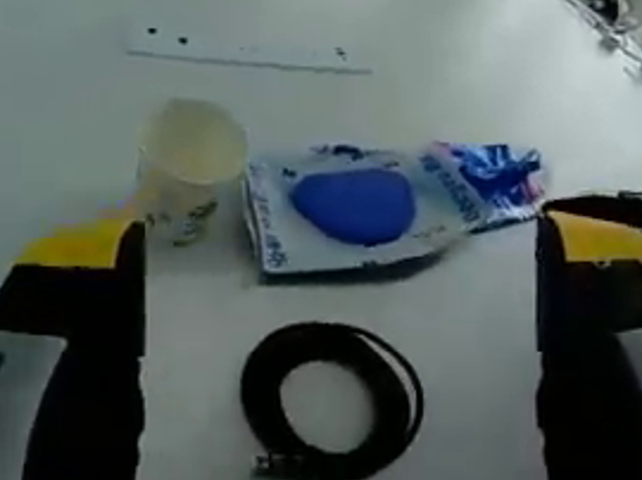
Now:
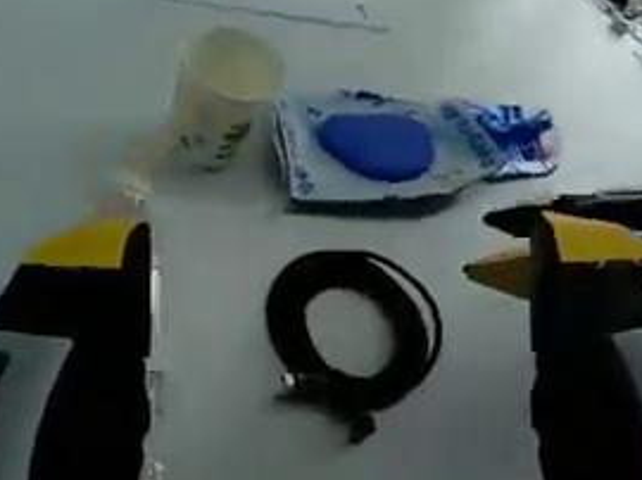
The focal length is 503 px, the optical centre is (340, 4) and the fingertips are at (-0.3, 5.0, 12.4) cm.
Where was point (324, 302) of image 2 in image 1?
[300, 377]
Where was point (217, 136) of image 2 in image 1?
[182, 215]
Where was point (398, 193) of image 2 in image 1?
[376, 258]
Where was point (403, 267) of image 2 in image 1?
[381, 337]
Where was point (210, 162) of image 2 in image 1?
[178, 237]
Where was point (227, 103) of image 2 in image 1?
[188, 187]
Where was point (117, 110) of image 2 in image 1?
[83, 183]
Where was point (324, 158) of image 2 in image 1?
[298, 223]
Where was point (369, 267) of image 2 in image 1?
[347, 338]
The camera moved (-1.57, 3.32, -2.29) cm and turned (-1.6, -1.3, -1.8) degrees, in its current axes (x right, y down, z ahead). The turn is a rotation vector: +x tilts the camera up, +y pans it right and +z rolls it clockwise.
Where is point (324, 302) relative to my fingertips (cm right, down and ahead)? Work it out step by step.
Same point in image 1: (300, 377)
Lens distortion: too large to triangulate
Depth by eye ≈ 27.2 cm
Right of the camera ≈ -1.0 cm
Down from the camera ≈ 18.5 cm
Offset = (right, down, depth) - fingertips = (-1.0, 18.5, 27.2) - (-0.3, 5.0, 12.4) = (-0.7, 13.5, 14.8) cm
Would the fingertips close on that exact spot? no
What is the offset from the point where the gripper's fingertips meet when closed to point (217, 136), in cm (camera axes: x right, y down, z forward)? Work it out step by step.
Same point in image 1: (182, 215)
Lens distortion: too large to triangulate
Depth by eye ≈ 29.9 cm
Right of the camera ≈ -7.7 cm
Down from the camera ≈ 8.3 cm
Offset = (right, down, depth) - fingertips = (-7.7, 8.3, 29.9) - (-0.3, 5.0, 12.4) = (-7.4, 3.3, 17.5) cm
Would the fingertips close on that exact spot? no
